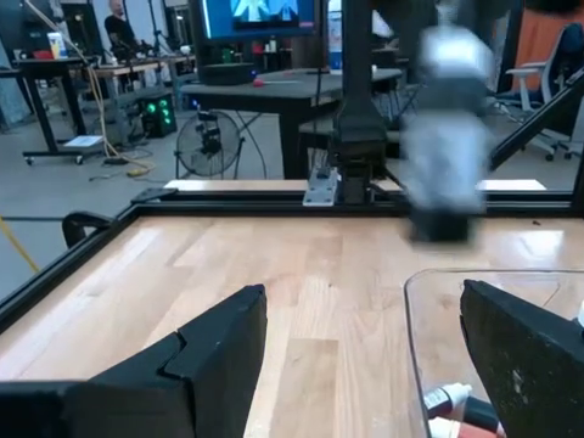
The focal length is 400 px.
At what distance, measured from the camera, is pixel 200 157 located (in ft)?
11.373

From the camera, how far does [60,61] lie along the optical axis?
3687mm

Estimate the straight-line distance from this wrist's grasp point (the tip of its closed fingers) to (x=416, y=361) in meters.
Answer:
0.276

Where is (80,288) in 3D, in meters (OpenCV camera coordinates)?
(-0.256, 0.086, 0.500)

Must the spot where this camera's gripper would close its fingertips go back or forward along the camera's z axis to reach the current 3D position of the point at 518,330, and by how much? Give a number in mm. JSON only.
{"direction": "back", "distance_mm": 34}

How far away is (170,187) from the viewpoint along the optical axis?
0.773 meters

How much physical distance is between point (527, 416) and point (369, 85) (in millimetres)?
551

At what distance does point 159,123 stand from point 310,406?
4964 mm

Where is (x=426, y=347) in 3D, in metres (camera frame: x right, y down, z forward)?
(0.126, 0.121, 0.359)

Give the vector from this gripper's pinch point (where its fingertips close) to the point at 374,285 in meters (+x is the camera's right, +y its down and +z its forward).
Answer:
(0.078, 0.058, 0.350)

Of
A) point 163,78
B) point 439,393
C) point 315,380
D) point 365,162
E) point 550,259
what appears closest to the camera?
point 439,393

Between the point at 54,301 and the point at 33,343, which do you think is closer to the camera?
the point at 33,343

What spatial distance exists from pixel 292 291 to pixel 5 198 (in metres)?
3.649

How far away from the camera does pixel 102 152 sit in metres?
4.368

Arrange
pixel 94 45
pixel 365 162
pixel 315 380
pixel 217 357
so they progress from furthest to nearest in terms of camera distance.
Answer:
pixel 94 45
pixel 365 162
pixel 315 380
pixel 217 357

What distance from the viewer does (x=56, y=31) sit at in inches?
145.00

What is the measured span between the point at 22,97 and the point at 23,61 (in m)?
2.047

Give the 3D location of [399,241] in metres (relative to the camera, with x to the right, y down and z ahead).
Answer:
(0.153, 0.032, 0.548)

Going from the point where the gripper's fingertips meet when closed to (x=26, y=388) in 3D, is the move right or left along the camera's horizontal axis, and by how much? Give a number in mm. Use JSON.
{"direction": "left", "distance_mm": 43}

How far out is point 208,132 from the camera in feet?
11.162

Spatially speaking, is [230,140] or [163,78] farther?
[163,78]

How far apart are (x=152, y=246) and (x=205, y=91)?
670 millimetres

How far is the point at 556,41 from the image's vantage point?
306.3 centimetres

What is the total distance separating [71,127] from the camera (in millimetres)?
4624

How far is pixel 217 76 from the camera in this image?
1.138 metres

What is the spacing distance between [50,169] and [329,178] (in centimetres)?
405.2

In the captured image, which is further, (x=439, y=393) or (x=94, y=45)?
(x=94, y=45)
